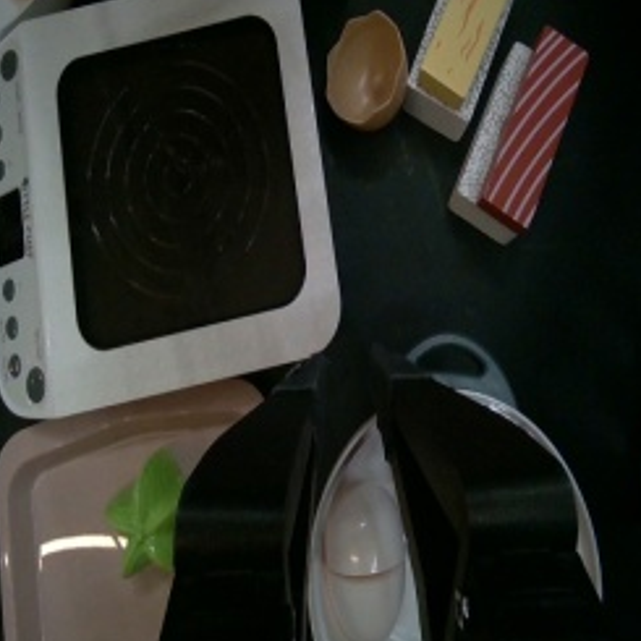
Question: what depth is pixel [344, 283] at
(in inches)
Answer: 9.5 in.

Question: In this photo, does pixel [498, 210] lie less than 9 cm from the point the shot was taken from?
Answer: No.

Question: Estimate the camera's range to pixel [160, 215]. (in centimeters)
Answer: 21.8 cm.

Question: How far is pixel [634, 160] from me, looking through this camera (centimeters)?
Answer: 24.3 cm.

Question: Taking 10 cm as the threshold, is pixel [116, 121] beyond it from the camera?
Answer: Yes.

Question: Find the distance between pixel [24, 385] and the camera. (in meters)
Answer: 0.216 m.

